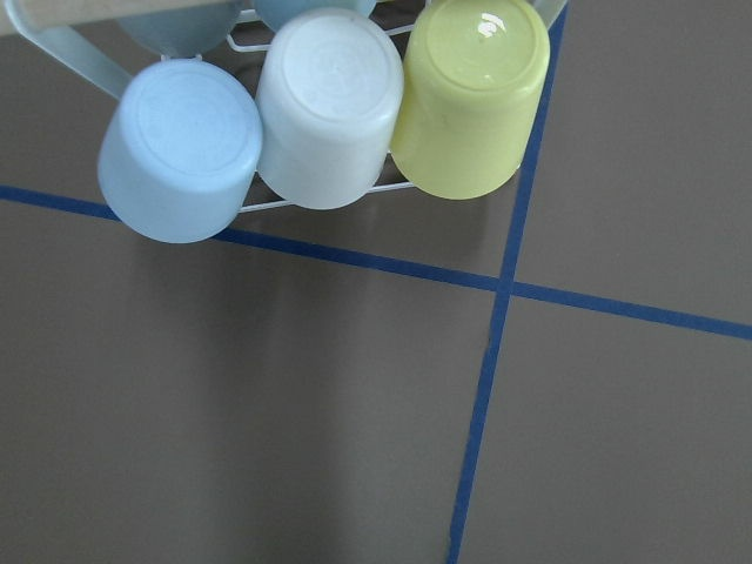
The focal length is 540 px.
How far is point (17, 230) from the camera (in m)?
0.384
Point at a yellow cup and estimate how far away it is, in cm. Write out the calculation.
Position in the image: (470, 95)
Edge pixels: (404, 86), (538, 108)
Apparent size = √((538 - 404)² + (108 - 86)²) = 136 px
Real size ≈ 6.0 cm
Depth = focal length × real size / apparent size = 540 × 6.0 / 136 = 23.8 cm
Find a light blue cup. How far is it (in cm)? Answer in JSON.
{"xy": [182, 146], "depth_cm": 22.0}
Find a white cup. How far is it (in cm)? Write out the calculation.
Position in the image: (330, 106)
Edge pixels: (257, 91), (394, 125)
Apparent size = √((394 - 257)² + (125 - 91)²) = 141 px
Real size ≈ 5.9 cm
Depth = focal length × real size / apparent size = 540 × 5.9 / 141 = 22.6 cm
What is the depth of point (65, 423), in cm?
38.8
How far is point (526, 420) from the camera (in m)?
0.383
